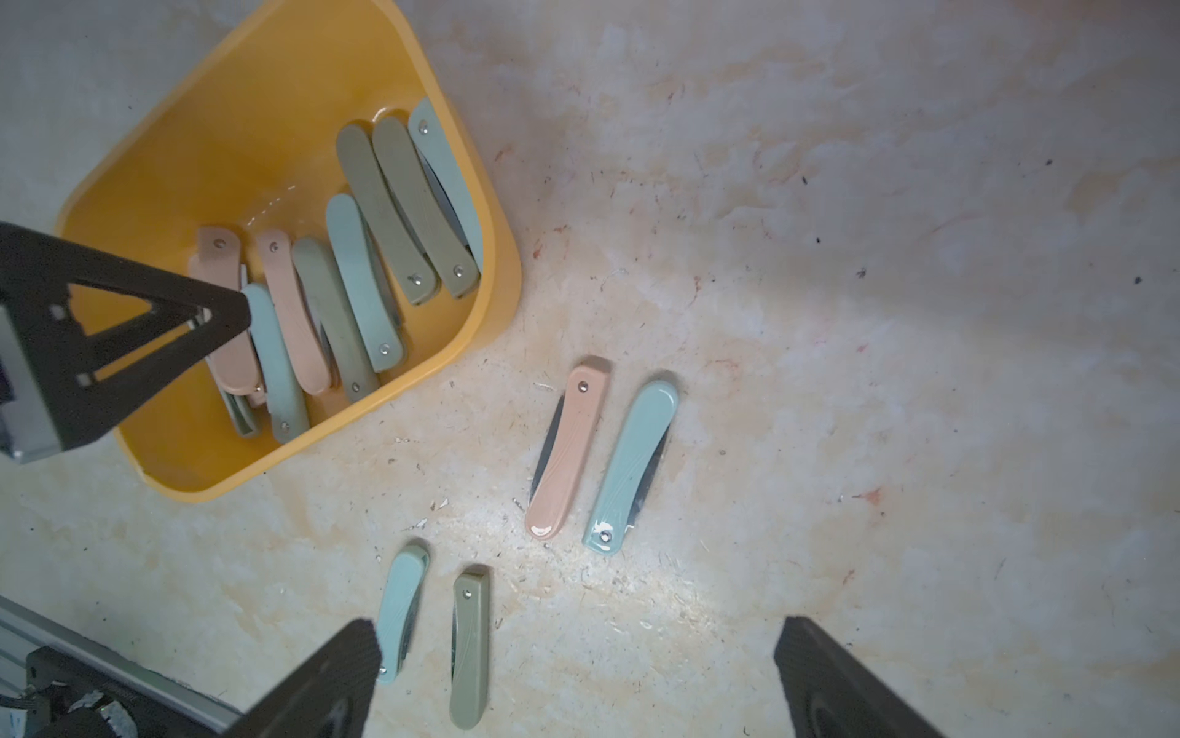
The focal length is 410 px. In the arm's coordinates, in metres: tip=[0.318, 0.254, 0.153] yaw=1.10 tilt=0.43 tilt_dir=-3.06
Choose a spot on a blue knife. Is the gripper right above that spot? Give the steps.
Blue knife: pixel (630, 467)
Going straight down, the gripper lands at: (642, 465)
Offset right in the image ≈ -0.006 m
Offset up in the image ≈ -0.001 m
Image right, in the arm's axes = (cos(yaw), sin(yaw)) = (cos(1.10), sin(1.10)) = (0.454, 0.891)
Image up, in the arm's axes = (-sin(yaw), cos(yaw)) = (-0.891, 0.454)
Move = offset right × image right + offset up × image up = -0.006 × (0.454, 0.891) + (-0.001) × (-0.891, 0.454) = (-0.002, -0.006) m
Goal = tip + move = (0.318, 0.254) + (-0.002, -0.006) = (0.316, 0.248) m
Distance to move = √((-0.002)² + (-0.006)²) = 0.006 m
Lined up (within 0.02 m)? 0.006 < 0.02, so yes
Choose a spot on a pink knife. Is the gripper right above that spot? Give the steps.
Pink knife: pixel (564, 448)
Going straight down, the gripper lands at: (642, 465)
Offset right in the image ≈ -0.043 m
Offset up in the image ≈ 0.006 m
Image right, in the arm's axes = (cos(yaw), sin(yaw)) = (cos(1.10), sin(1.10)) = (0.454, 0.891)
Image up, in the arm's axes = (-sin(yaw), cos(yaw)) = (-0.891, 0.454)
Move = offset right × image right + offset up × image up = -0.043 × (0.454, 0.891) + 0.006 × (-0.891, 0.454) = (-0.025, -0.036) m
Goal = tip + move = (0.318, 0.254) + (-0.025, -0.036) = (0.293, 0.218) m
Distance to move = √((-0.025)² + (-0.036)²) = 0.044 m
Lined up (within 0.02 m)? 0.044 ≥ 0.02, so no
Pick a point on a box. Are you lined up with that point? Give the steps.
Box: pixel (209, 127)
Going straight down, the gripper lands at: (642, 465)
Offset right in the image ≈ -0.212 m
Offset up in the image ≈ 0.160 m
Image right, in the arm's axes = (cos(yaw), sin(yaw)) = (cos(1.10), sin(1.10)) = (0.454, 0.891)
Image up, in the arm's axes = (-sin(yaw), cos(yaw)) = (-0.891, 0.454)
Move = offset right × image right + offset up × image up = -0.212 × (0.454, 0.891) + 0.160 × (-0.891, 0.454) = (-0.239, -0.116) m
Goal = tip + move = (0.318, 0.254) + (-0.239, -0.116) = (0.079, 0.138) m
Distance to move = √((-0.239)² + (-0.116)²) = 0.266 m
Lined up (within 0.02 m)? 0.266 ≥ 0.02, so no
